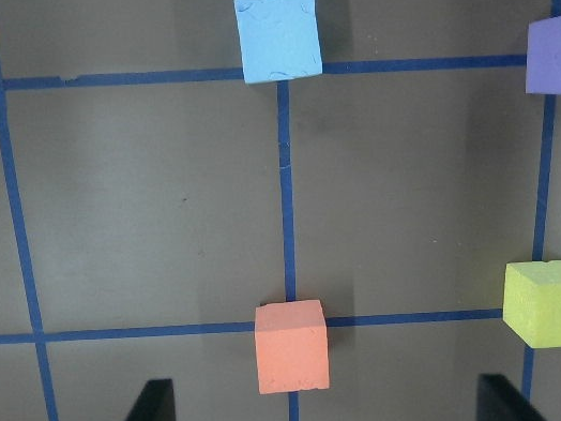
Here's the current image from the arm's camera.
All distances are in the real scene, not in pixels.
The estimated distance from the point at 127,176 to the point at 488,407 is 37.8cm.
The point at 127,176 is at a depth of 44.9cm.
Of the point at 465,391 and the point at 381,104, the more distant from the viewpoint is the point at 465,391.
Along the camera's viewing axis, the point at 314,327 is 42.1cm out.
Taking the point at 485,385 as the reference, the point at 80,221 is farther away by 31.9cm.
The camera is separated from the point at 488,407 by 13.6cm.
